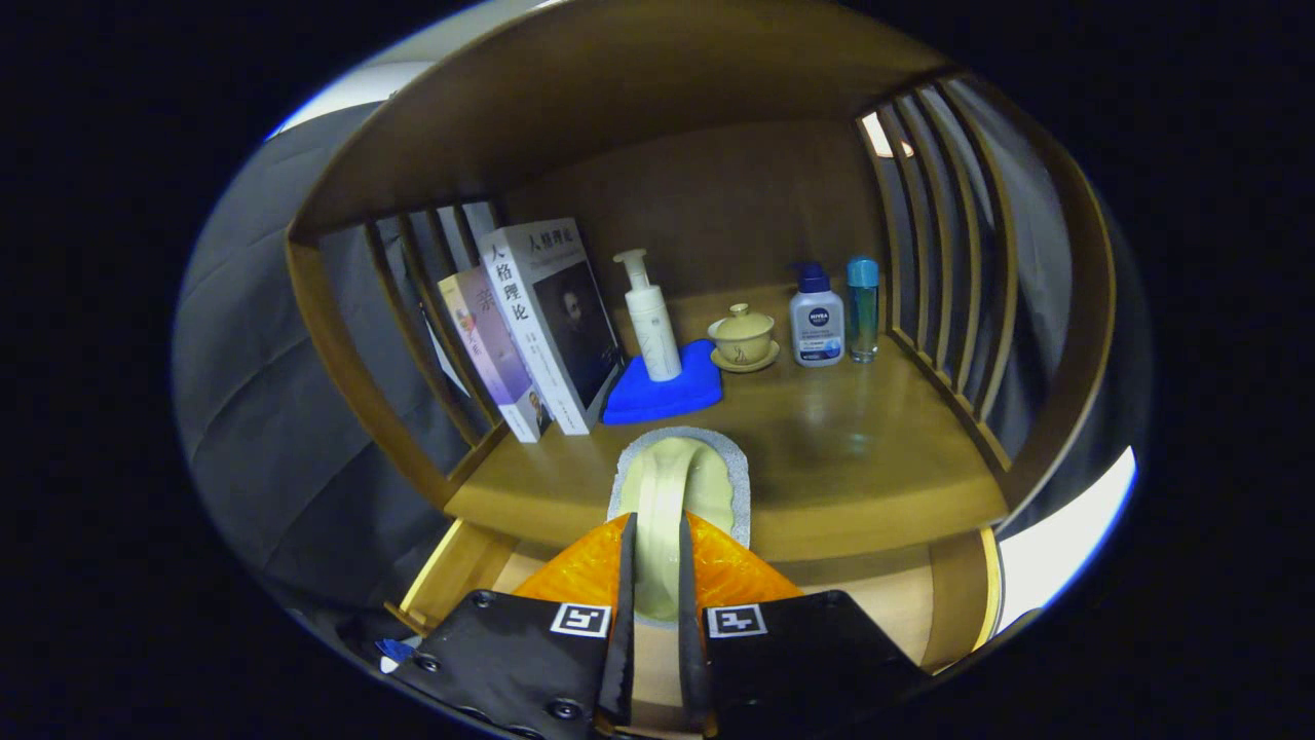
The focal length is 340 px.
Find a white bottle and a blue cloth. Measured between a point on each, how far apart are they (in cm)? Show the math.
White bottle: at (815, 306), depth: about 33.4 cm
Blue cloth: at (641, 402), depth: about 36.7 cm
Offset across the image: about 22.4 cm
Depth offset = 36.7 - 33.4 = 3.3 cm
Straight-line distance = sqrt(offset across the image^2 + depth offset^2) = sqrt(22.4^2 + 3.3^2) = 22.6 cm
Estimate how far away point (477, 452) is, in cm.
35.6
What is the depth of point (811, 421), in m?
0.297
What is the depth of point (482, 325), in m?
0.311
